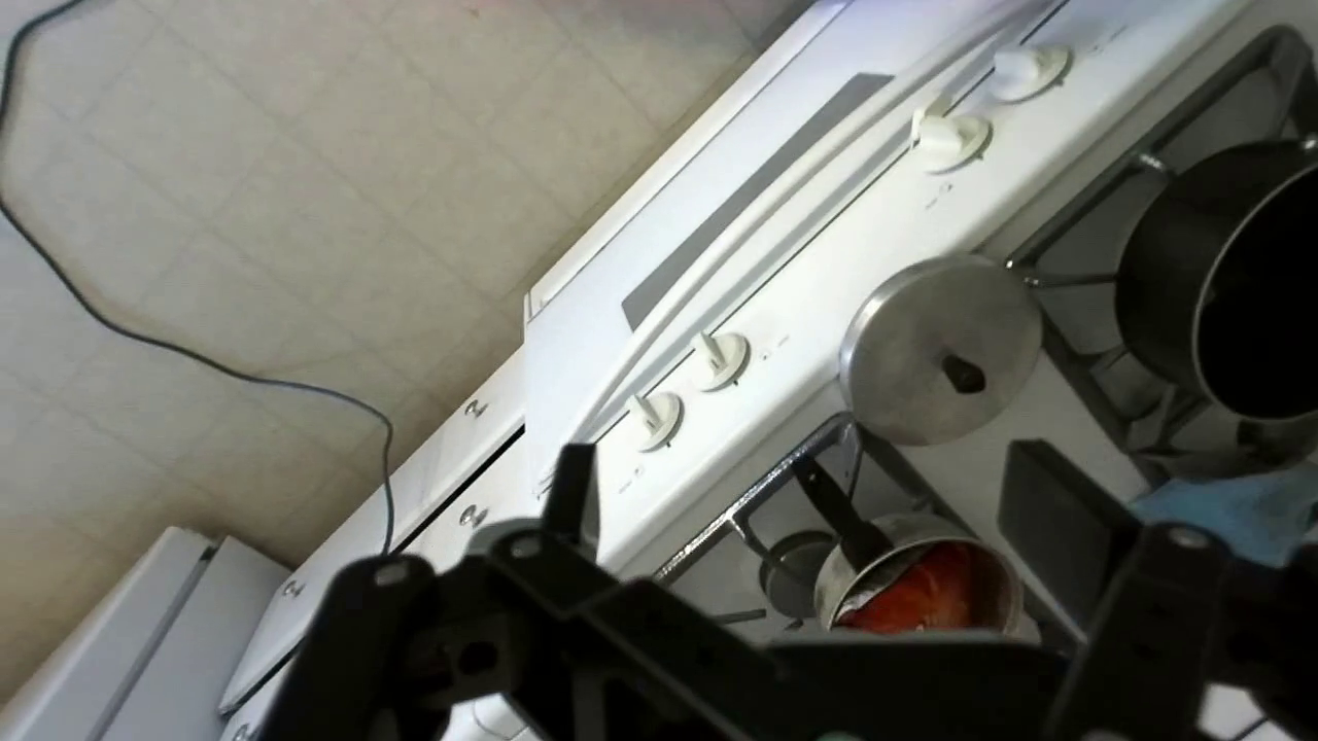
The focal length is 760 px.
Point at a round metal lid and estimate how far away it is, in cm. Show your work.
Position in the image: (927, 324)
Edge pixels: (884, 438), (994, 261)
Apparent span = sqrt((994 - 884)**2 + (438 - 261)**2) = 208 px
Real span ~ 15.0 cm
Depth = focal length * real span / apparent span = 760 * 15.0 / 208 = 54.8 cm
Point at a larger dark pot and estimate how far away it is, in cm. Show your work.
Position in the image: (1163, 278)
Edge pixels: (1216, 153), (1216, 403)
Apparent span = 403 - 153 = 250 px
Real span ~ 16.8 cm
Depth = focal length * real span / apparent span = 760 * 16.8 / 250 = 51.1 cm
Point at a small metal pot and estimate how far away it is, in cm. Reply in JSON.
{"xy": [830, 577], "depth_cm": 59.1}
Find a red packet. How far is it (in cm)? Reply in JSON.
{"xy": [915, 595], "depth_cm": 56.8}
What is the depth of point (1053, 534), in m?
0.140
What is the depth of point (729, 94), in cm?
131.8
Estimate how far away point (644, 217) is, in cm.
118.9
